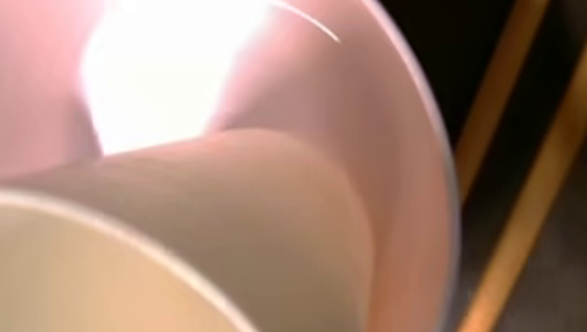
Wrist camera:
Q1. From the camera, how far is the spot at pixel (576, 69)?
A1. About 13 centimeters

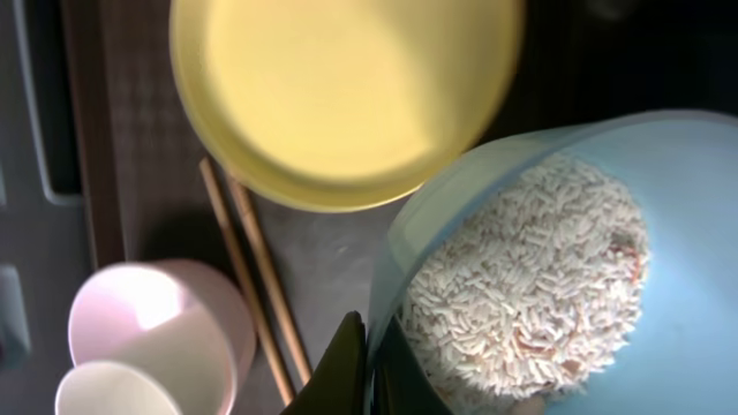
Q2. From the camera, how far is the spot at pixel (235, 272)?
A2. About 26 centimeters

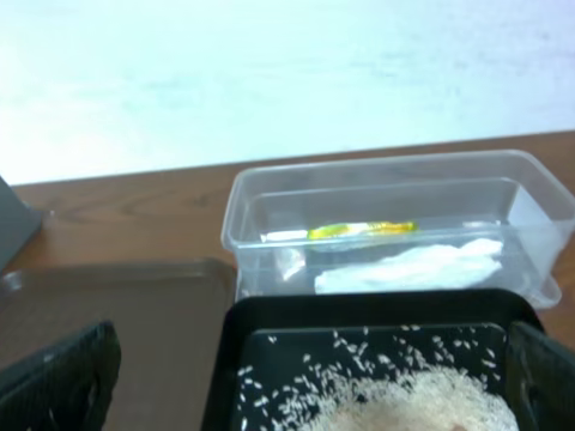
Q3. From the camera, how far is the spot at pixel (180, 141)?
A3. About 64 centimeters

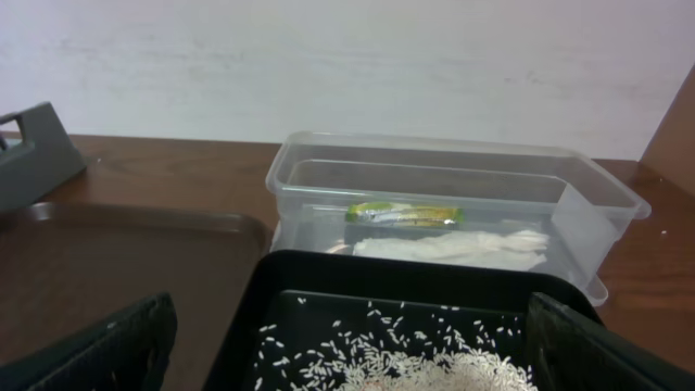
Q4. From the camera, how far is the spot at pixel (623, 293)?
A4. About 35 centimeters

